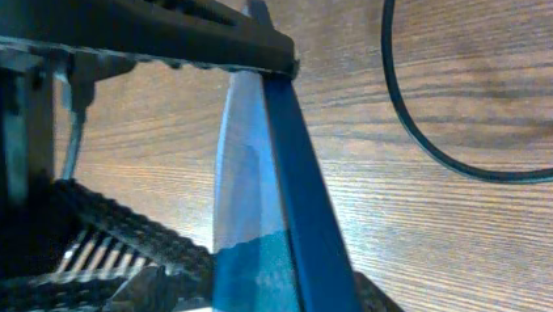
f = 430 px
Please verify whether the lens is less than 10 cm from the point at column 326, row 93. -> nope
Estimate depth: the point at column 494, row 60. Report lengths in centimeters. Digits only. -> 17.3
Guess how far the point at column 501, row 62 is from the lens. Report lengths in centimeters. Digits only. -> 17.1
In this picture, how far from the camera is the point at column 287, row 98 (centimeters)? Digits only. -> 9.9
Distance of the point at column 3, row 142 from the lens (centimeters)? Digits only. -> 12.6
